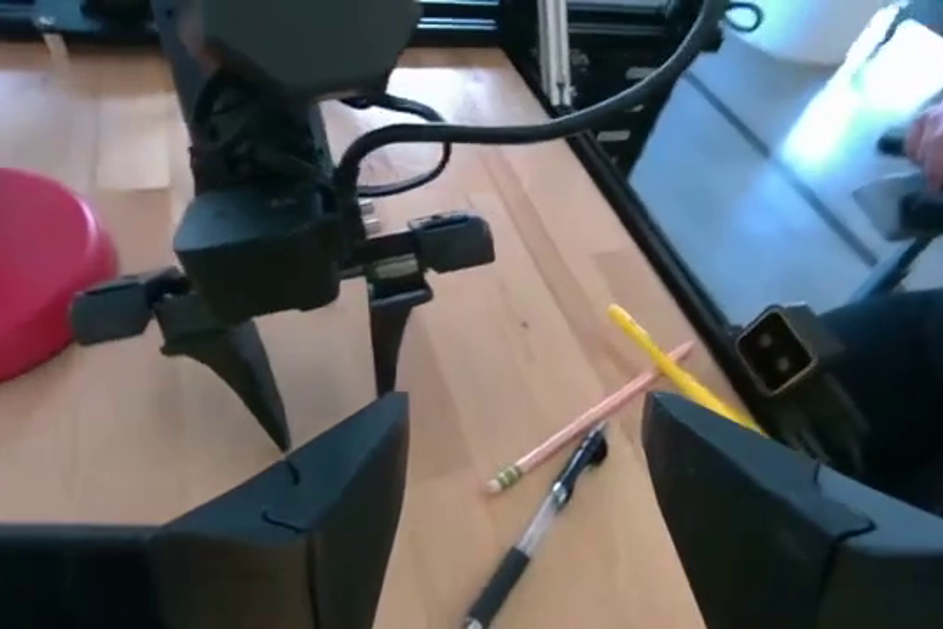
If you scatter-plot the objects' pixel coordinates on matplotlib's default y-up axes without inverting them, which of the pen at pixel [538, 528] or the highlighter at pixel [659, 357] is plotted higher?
the pen

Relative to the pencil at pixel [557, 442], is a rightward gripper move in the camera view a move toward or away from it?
toward

